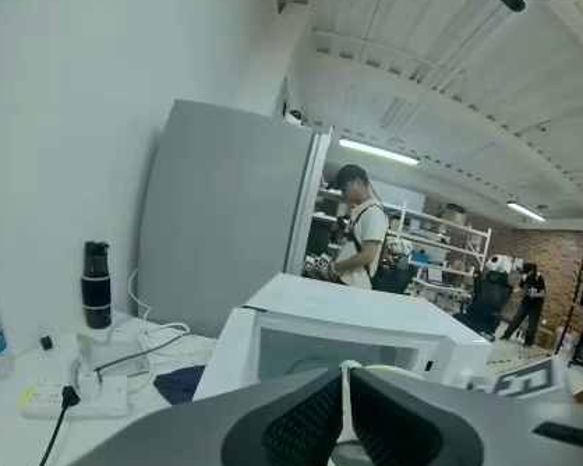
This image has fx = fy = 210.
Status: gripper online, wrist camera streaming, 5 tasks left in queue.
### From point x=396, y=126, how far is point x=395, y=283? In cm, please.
225 cm

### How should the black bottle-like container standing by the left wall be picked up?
Grip it firmly around the middle and lift it straight up, keeping it upright and clear of the nearby cables.

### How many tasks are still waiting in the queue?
5 tasks

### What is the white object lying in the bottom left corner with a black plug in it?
It is a power strip.

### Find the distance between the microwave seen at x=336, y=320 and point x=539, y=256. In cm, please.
565 cm

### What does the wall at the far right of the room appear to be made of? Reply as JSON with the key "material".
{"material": "brick"}

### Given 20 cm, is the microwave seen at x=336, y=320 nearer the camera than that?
no

